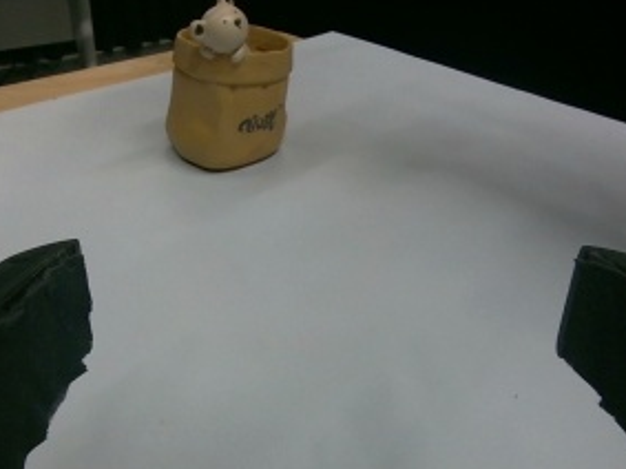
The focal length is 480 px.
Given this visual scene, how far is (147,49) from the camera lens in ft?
7.605

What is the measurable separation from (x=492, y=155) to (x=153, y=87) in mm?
300

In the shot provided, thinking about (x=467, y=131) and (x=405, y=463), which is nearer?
(x=405, y=463)

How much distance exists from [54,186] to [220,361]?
165 mm

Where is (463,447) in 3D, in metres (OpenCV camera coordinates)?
(0.058, 0.082, 0.187)

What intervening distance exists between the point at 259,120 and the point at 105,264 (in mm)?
140

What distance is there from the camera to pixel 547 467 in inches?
7.33

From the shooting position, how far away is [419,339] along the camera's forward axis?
22.9cm

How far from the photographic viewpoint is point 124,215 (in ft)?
0.882

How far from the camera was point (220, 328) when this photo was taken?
214 millimetres

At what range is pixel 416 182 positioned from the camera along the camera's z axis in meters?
0.352

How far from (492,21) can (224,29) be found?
2.031 ft

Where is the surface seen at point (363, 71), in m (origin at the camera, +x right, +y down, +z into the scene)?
(0.055, -0.180, 0.539)

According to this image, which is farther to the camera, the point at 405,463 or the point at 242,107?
the point at 242,107

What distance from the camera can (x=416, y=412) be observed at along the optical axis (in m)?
0.196

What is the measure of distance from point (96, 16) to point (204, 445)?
2.333 m

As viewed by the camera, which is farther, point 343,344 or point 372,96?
point 372,96

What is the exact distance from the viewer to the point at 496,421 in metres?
0.199

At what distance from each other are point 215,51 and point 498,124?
297 millimetres

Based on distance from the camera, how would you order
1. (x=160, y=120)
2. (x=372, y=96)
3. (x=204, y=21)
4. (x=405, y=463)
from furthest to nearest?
(x=372, y=96) → (x=160, y=120) → (x=204, y=21) → (x=405, y=463)

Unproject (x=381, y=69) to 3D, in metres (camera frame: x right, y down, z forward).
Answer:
(0.076, -0.186, 0.553)

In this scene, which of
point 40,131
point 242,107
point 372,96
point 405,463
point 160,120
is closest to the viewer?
point 405,463

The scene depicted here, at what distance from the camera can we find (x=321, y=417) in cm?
18.7
